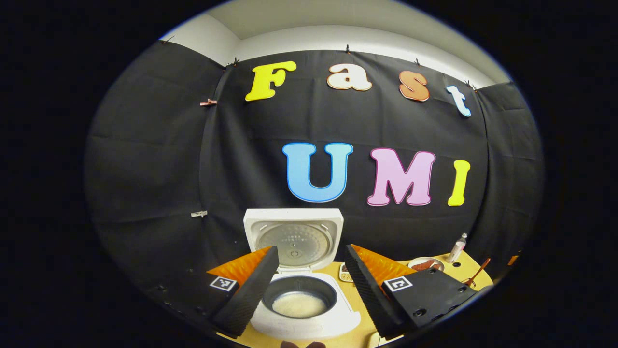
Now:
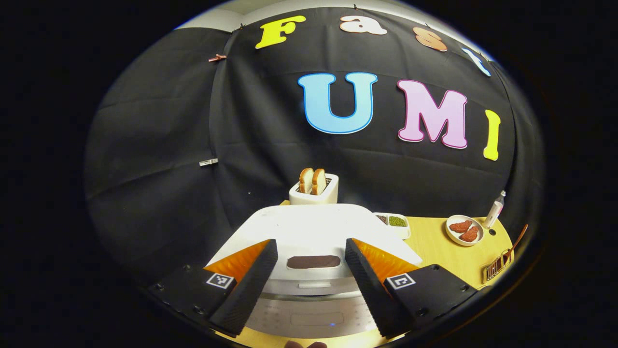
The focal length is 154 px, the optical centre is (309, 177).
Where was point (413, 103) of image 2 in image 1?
[382, 171]
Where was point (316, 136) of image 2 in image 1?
[296, 202]
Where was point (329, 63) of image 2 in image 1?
[312, 131]
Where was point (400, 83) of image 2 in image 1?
[373, 152]
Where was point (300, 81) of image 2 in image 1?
[284, 149]
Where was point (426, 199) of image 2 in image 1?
[392, 247]
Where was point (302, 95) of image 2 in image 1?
[285, 164]
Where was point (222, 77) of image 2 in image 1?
[212, 127]
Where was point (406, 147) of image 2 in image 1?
[373, 210]
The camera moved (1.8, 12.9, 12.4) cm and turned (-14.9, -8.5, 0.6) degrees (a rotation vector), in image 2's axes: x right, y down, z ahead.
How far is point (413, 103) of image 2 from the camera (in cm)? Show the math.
In image 1: (382, 171)
Lens distortion: too large to triangulate
Depth by eye ≈ 41.6 cm
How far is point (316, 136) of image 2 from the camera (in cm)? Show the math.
In image 1: (296, 202)
Lens distortion: too large to triangulate
Depth by eye ≈ 58.4 cm
